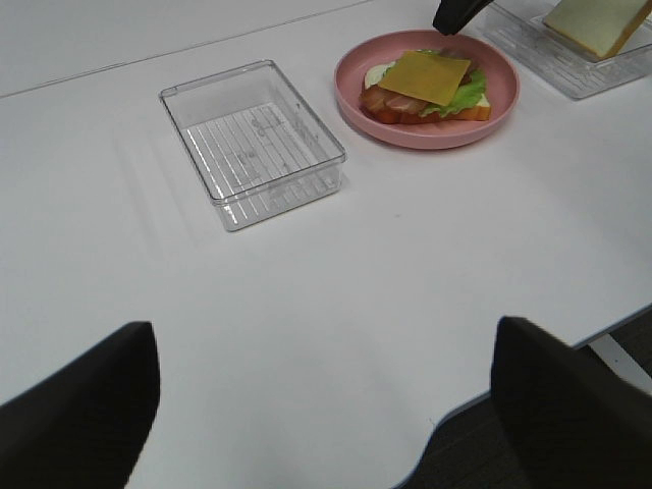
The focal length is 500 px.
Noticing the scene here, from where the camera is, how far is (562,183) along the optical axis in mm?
496

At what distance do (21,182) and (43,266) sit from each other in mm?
125

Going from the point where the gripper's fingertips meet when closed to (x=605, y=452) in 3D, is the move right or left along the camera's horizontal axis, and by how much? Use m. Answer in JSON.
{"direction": "right", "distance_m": 0.044}

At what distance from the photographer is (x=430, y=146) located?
523 millimetres

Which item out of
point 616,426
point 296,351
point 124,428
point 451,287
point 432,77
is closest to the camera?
point 616,426

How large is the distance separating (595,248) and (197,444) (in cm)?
36.2

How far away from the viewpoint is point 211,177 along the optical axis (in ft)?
1.72

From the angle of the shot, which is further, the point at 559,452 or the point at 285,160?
the point at 285,160

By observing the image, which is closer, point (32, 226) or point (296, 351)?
point (296, 351)

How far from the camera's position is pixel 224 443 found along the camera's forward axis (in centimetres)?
34.7

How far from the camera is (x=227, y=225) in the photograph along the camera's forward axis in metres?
0.47

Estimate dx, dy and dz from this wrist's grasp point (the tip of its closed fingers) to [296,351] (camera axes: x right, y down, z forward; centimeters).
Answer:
(-2.1, 6.9, 26.8)

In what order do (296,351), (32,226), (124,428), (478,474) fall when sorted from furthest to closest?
1. (478,474)
2. (32,226)
3. (296,351)
4. (124,428)

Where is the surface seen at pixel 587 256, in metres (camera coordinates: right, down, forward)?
(0.227, 0.029, 0.438)

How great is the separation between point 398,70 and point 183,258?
0.31 meters

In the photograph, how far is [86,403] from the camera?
0.284 ft

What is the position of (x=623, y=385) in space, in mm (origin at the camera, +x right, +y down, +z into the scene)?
(52, 28, 88)

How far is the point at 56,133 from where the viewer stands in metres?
0.58

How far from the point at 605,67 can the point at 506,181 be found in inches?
7.75

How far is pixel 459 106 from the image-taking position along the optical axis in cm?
54.2

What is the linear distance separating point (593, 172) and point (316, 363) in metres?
0.34

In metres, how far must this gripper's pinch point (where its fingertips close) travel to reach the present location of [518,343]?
0.04

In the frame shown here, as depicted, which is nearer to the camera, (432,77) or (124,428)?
(124,428)

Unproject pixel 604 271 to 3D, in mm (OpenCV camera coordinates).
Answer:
(236, 42, 427)

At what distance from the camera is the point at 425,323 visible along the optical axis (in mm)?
401

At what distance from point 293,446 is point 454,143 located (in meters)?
0.33

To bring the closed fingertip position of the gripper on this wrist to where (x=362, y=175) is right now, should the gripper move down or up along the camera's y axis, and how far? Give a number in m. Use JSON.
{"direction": "up", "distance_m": 0.079}
